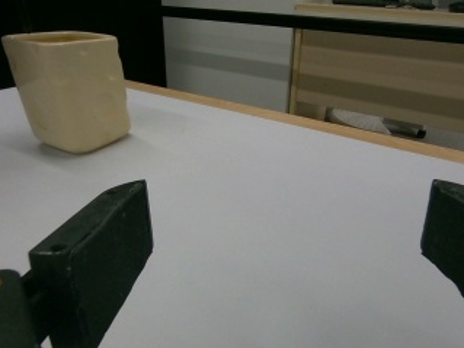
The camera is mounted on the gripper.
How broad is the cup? 9.9 centimetres
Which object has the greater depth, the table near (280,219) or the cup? the cup
